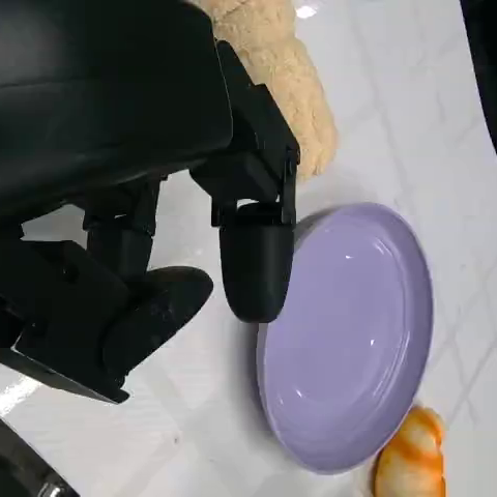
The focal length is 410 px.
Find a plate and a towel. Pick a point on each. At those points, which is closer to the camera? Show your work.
Plate: at (348, 343), depth ≈ 33.0 cm
Towel: at (281, 72), depth ≈ 19.7 cm
Compare the depths: 19.7 < 33.0
Closer to the camera: towel
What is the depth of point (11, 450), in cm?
82.3
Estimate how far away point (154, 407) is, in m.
0.231
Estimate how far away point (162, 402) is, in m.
0.234
